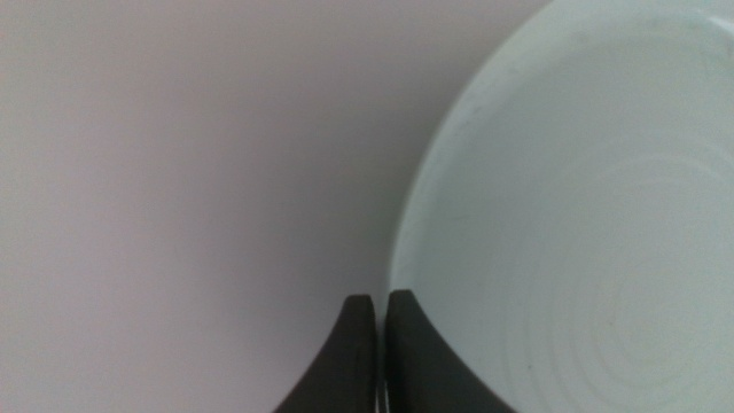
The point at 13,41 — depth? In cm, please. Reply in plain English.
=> Looking through the camera, the point at 13,41 is about 13.2cm away.
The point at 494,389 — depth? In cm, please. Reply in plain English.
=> Looking through the camera, the point at 494,389 is about 14.0cm away.
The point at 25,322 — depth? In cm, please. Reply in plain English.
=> Looking through the camera, the point at 25,322 is about 13.3cm away.
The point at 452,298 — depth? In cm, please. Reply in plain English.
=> Looking through the camera, the point at 452,298 is about 13.6cm away.
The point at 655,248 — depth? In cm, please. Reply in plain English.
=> Looking through the camera, the point at 655,248 is about 14.7cm away.
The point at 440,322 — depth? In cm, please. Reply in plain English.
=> Looking through the camera, the point at 440,322 is about 13.6cm away.
